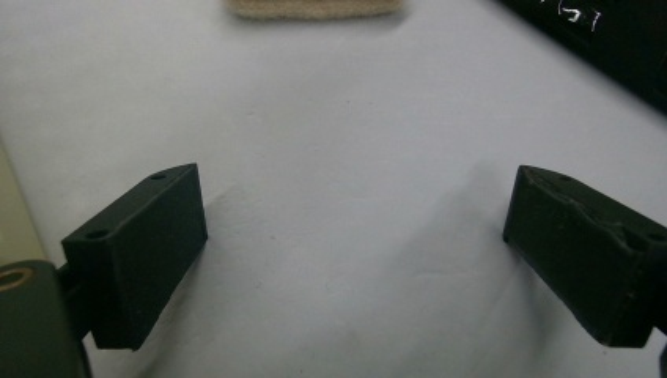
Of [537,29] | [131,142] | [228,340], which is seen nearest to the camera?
[228,340]

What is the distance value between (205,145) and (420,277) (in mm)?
79

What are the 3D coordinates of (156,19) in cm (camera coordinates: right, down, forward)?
(-7.1, -6.8, 13.6)

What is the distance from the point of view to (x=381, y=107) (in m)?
0.120

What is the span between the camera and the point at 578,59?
0.438ft

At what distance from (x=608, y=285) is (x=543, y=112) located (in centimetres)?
8.0

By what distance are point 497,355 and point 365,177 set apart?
0.198ft

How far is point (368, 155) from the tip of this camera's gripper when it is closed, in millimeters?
10

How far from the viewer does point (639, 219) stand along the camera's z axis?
6.3 centimetres

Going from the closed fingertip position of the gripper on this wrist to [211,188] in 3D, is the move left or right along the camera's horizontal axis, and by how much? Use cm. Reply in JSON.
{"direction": "left", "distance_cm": 4.2}

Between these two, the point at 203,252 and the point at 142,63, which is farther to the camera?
the point at 142,63

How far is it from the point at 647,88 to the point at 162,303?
172mm

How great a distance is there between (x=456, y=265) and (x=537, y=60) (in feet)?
0.299

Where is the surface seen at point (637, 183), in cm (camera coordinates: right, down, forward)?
(9.9, -0.2, 11.0)

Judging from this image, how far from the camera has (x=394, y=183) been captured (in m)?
0.108

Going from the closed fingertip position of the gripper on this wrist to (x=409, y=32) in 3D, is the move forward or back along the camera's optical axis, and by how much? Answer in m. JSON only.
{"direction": "forward", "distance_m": 0.028}

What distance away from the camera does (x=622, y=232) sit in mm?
61

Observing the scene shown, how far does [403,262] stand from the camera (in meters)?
0.097

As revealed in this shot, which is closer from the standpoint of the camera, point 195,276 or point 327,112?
point 195,276

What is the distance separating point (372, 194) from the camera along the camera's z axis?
0.106 m

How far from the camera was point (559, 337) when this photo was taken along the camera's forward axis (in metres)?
0.089

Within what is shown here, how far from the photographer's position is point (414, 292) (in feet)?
0.307

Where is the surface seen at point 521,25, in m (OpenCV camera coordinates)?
(0.078, -0.068, 0.140)

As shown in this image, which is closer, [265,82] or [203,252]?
[203,252]

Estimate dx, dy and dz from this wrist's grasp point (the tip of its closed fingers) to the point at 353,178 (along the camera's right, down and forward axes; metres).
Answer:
(0.001, 0.001, 0.000)

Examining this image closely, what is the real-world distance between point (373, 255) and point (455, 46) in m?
0.091

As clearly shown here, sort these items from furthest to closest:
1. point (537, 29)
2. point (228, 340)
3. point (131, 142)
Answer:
point (537, 29) > point (131, 142) > point (228, 340)
